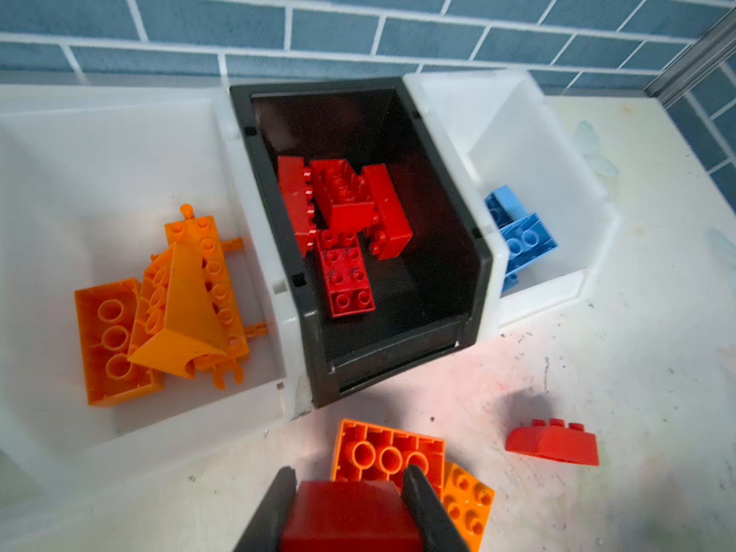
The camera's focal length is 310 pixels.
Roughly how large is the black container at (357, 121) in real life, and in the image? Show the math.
Physical span ≈ 18.2 cm
Opposite edges: (335, 81), (412, 366)
Span in the image = √((412 - 335)² + (366 - 81)²) = 295 px
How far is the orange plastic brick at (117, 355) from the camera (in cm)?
17.3
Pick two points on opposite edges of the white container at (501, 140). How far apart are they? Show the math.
Physical span ≈ 18.1 cm
Opposite edges: (490, 71), (557, 307)
Span in the image = √((557 - 490)² + (307 - 71)²) = 245 px
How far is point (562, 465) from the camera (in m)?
0.234
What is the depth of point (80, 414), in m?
0.153
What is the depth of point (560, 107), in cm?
39.1
